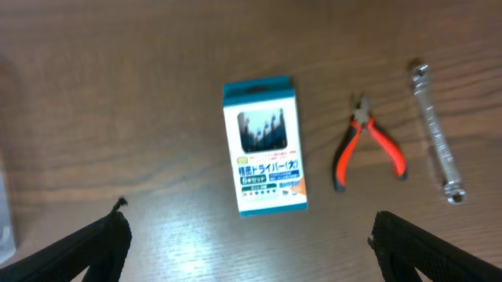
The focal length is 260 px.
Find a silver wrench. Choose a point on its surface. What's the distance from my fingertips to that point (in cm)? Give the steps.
Where the fingertips would meet: pixel (248, 233), depth: about 9.5 cm
Silver wrench: pixel (453, 191), depth: about 28.7 cm
Ahead = object depth - fingertip depth = 28.7 - 9.5 = 19.2 cm
Right of the fingertips: about 23.4 cm
Down from the fingertips: about 2.4 cm
Straight-line distance = sqrt(ahead^2 + right^2 + down^2) = sqrt(19.2^2 + 23.4^2 + 2.4^2) = 30.4 cm
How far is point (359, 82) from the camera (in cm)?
28.3
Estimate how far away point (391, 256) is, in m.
0.083
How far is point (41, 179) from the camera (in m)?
0.302
